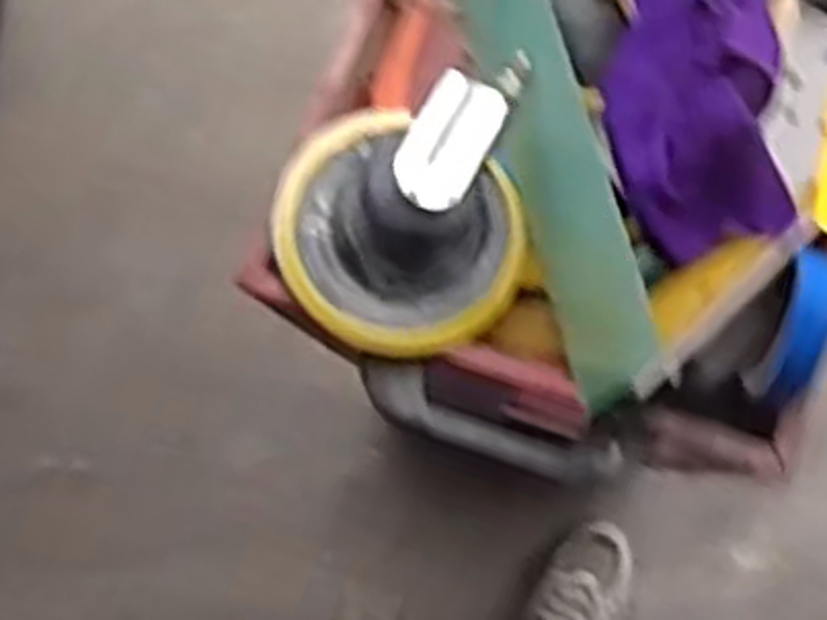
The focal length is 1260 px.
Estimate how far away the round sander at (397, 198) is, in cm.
73.0
